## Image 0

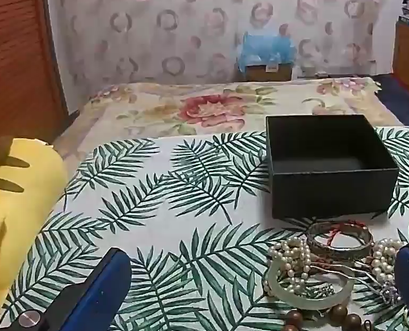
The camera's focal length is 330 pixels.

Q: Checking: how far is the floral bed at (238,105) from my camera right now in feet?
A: approx. 4.3ft
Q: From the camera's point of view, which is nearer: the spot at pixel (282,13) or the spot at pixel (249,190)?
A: the spot at pixel (249,190)
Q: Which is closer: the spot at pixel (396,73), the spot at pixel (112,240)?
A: the spot at pixel (112,240)
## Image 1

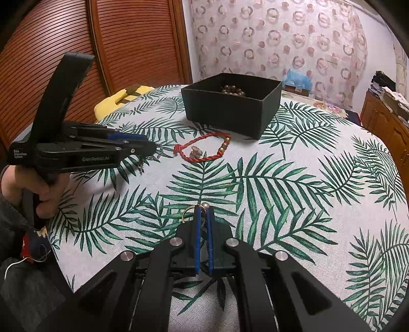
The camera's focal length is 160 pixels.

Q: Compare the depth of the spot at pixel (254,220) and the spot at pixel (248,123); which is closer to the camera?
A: the spot at pixel (254,220)
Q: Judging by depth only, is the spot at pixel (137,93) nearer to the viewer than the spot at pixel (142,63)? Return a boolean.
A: true
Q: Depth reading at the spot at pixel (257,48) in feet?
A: approx. 4.6ft
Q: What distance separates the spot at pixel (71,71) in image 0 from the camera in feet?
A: approx. 7.2ft
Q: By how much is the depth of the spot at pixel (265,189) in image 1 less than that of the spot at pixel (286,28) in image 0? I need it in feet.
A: 6.1ft
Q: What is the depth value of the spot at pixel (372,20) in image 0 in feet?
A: approx. 6.2ft
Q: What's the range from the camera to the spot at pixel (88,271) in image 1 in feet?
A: approx. 0.3ft
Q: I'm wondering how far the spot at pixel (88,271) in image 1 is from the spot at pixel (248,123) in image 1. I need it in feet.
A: approx. 0.8ft
